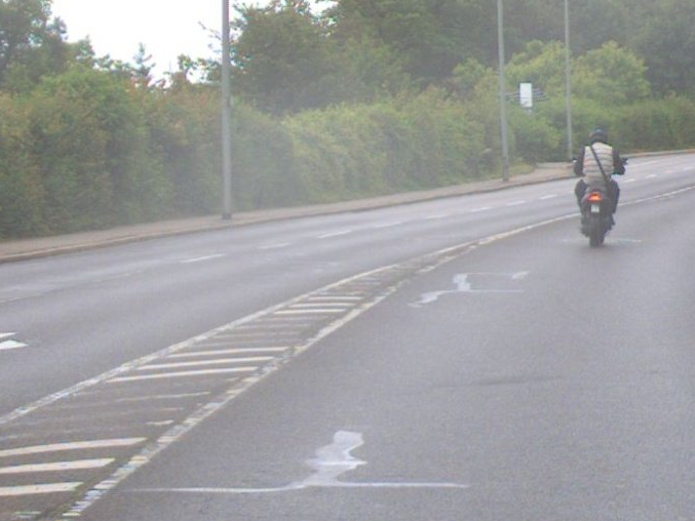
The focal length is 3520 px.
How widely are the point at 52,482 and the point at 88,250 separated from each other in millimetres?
37592

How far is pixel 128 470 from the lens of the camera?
16027mm

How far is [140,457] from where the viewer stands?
16.5m

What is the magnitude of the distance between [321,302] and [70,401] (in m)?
11.3

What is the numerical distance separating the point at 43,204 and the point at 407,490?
1717 inches

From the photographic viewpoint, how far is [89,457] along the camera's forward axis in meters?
16.4

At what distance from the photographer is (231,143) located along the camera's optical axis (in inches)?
2900

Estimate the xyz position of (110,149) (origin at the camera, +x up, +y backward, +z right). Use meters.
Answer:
(1.98, -63.21, -4.23)

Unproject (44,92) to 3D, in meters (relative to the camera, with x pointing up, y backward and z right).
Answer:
(2.85, -60.42, -5.16)

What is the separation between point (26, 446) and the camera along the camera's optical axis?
17.4 metres

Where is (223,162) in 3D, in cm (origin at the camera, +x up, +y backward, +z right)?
(202, -7306, -257)

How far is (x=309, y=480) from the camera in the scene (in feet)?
50.5

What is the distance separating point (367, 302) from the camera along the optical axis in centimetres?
3154

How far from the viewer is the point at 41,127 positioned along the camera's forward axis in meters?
58.6

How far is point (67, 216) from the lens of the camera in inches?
2347

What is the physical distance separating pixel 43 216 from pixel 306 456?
139 ft
